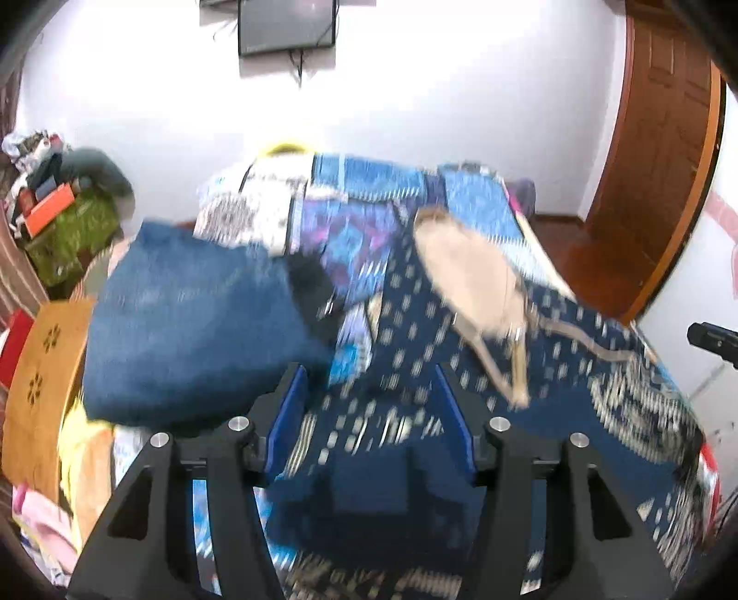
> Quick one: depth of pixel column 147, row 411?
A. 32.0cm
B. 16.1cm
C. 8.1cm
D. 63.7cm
B
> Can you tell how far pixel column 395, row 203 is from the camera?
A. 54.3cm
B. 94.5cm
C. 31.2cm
A
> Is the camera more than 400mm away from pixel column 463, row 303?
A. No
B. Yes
A
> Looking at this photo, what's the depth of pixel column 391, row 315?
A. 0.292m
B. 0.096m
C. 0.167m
A
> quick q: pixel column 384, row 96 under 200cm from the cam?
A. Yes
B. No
A
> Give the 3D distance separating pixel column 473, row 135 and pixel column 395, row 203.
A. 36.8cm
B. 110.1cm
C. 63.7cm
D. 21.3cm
B
